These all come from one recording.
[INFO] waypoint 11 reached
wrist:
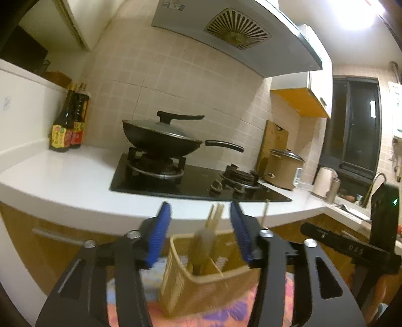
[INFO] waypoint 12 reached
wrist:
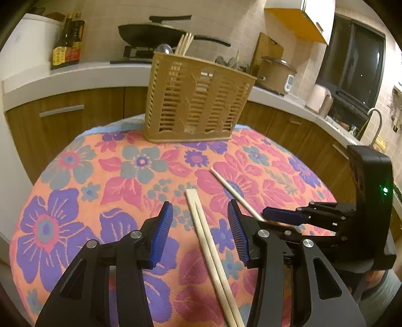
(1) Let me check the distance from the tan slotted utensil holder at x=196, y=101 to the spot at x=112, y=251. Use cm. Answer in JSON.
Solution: {"value_cm": 22.4}
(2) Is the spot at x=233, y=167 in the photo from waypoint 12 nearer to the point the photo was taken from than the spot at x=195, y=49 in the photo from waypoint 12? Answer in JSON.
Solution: {"value": true}
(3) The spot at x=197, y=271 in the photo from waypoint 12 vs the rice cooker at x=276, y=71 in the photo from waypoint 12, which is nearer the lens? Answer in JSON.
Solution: {"value": "spot at x=197, y=271 in the photo from waypoint 12"}
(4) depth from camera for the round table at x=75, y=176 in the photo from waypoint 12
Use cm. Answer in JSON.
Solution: {"value_cm": 15.0}
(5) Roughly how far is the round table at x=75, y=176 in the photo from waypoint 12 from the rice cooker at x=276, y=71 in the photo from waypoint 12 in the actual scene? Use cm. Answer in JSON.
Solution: {"value_cm": 109.6}
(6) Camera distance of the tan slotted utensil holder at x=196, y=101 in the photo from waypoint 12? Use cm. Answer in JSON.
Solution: {"value_cm": 22.7}
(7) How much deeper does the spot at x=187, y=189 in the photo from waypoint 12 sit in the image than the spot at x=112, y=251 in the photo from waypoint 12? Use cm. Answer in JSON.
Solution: {"value_cm": 12.4}
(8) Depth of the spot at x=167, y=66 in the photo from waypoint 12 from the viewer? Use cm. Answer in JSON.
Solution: {"value_cm": 17.1}
